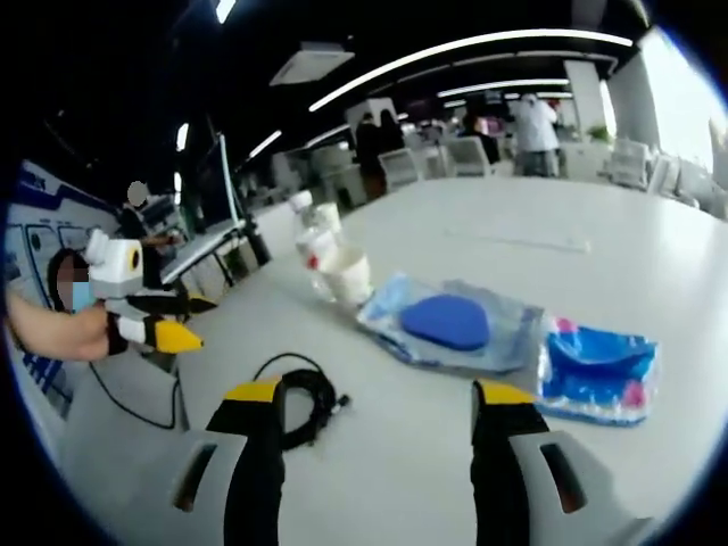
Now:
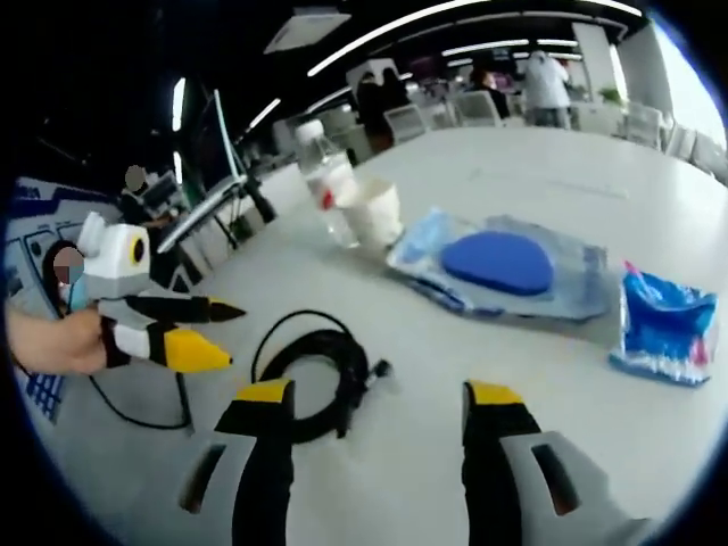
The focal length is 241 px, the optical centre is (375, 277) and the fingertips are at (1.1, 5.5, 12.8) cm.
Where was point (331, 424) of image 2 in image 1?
[305, 438]
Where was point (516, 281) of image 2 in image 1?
[457, 339]
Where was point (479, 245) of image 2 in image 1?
[433, 307]
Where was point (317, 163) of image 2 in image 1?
[306, 229]
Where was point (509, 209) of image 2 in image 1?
[467, 272]
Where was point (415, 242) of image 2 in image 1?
[381, 303]
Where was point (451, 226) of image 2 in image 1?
[411, 290]
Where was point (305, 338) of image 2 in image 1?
[288, 375]
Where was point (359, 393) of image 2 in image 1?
[326, 416]
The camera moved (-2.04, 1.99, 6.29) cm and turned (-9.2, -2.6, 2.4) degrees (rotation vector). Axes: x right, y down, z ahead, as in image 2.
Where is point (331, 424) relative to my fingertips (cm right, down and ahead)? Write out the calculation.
Same point in image 1: (305, 438)
Lens distortion: too large to triangulate
Estimated depth: about 14.1 cm
Right of the camera: about -3.0 cm
Down from the camera: about 10.1 cm
From the fingertips = (right, down, depth) - fingertips = (-3.0, 10.1, 14.1) - (1.1, 5.5, 12.8) = (-4.1, 4.6, 1.3) cm
Would closing now pinch that exact spot? no
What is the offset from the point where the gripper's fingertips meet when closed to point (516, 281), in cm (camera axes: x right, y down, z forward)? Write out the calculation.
Same point in image 1: (457, 339)
Lens distortion: too large to triangulate
Estimated depth: about 17.7 cm
Right of the camera: about 11.9 cm
Down from the camera: about 0.3 cm
From the fingertips = (right, down, depth) - fingertips = (11.9, 0.3, 17.7) - (1.1, 5.5, 12.8) = (10.8, -5.2, 4.9) cm
Would closing now pinch that exact spot? no
